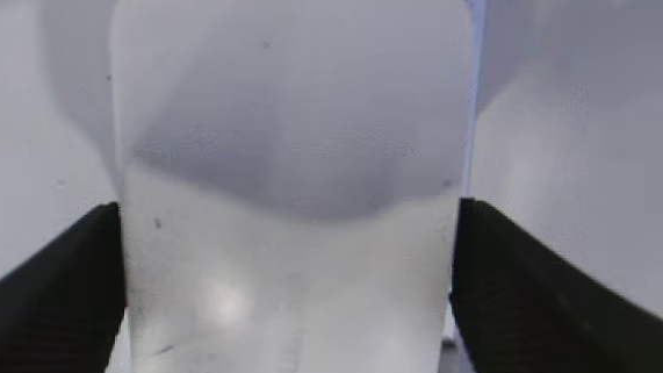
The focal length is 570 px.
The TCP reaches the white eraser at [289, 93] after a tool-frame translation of 0 mm right, 35 mm up and 4 mm back.
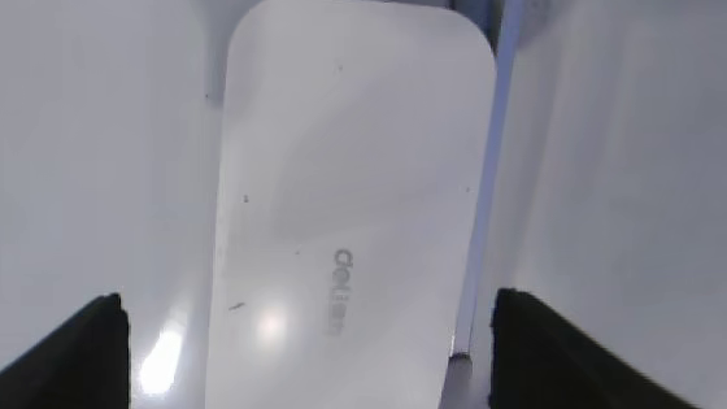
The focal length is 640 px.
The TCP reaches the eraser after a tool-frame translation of 9 mm right, 0 mm up and 39 mm forward.
